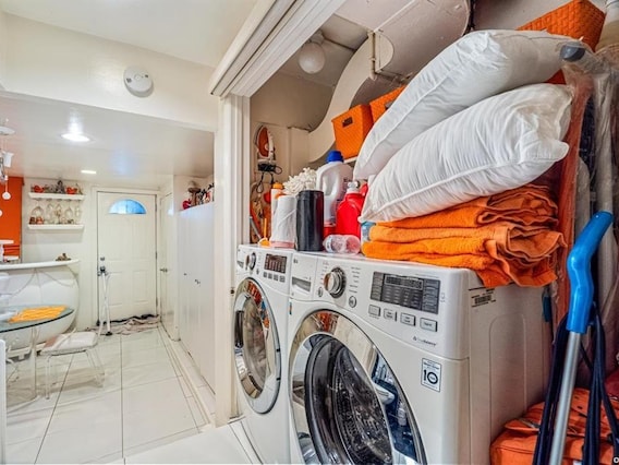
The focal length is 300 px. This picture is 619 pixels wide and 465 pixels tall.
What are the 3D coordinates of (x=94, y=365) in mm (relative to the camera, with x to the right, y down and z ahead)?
(-2236, 1378, 3119)

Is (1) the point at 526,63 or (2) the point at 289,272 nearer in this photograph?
(1) the point at 526,63

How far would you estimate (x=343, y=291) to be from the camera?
2.58 ft

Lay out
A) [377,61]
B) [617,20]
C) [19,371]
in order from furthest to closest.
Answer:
[19,371]
[377,61]
[617,20]

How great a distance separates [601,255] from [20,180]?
5643 millimetres

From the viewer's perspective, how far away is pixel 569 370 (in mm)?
504

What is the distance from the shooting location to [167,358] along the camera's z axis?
3347 mm

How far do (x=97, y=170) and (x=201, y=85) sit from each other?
2.76 m

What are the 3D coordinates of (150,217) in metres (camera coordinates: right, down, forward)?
(-2.62, -0.24, 4.95)

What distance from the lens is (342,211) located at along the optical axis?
1250 millimetres

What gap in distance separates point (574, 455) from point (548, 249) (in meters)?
0.37

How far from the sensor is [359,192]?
3.94 ft

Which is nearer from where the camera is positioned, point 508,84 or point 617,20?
point 508,84

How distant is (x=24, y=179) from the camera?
4.06 metres

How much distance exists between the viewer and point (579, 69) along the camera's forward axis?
625 millimetres

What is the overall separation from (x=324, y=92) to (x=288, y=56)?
94 centimetres

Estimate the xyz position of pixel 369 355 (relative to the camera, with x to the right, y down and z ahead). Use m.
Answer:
(0.14, 0.29, 0.69)

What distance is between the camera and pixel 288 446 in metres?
1.05

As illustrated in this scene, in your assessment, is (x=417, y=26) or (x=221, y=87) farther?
(x=221, y=87)

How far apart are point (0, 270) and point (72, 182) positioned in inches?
57.5

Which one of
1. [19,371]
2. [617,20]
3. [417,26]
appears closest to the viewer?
[617,20]

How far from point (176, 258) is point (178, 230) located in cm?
43

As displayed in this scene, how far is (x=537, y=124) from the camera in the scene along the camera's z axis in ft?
1.61
